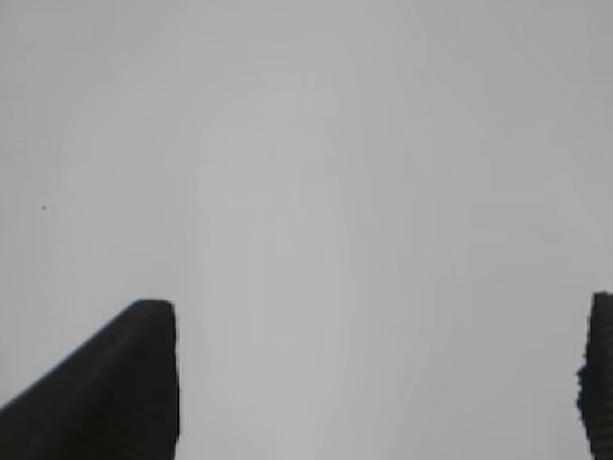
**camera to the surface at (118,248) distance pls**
about 418 millimetres

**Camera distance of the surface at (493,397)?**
about 348 millimetres

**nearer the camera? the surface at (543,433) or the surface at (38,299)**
the surface at (543,433)

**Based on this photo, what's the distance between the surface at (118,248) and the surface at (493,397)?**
about 200 millimetres

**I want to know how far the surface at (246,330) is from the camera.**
about 383 millimetres

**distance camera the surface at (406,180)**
about 419 millimetres

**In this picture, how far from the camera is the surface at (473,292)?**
about 377 millimetres

